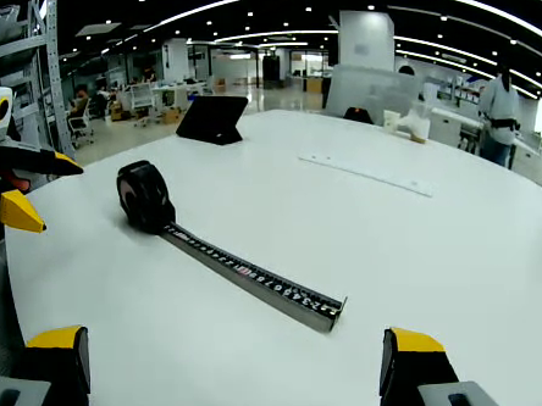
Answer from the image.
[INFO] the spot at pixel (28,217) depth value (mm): 130
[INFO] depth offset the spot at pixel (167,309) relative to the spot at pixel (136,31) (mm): -4100
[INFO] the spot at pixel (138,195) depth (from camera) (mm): 294
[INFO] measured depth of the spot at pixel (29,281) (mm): 207
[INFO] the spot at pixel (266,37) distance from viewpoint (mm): 4891
